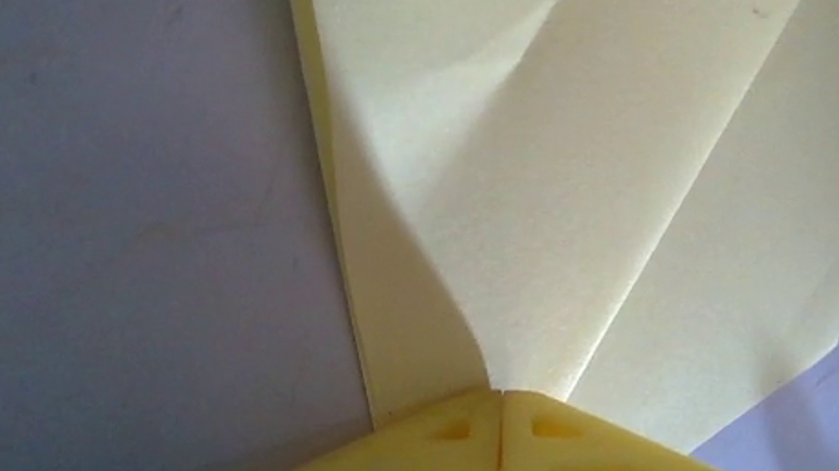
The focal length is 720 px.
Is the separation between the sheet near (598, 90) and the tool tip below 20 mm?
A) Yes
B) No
B
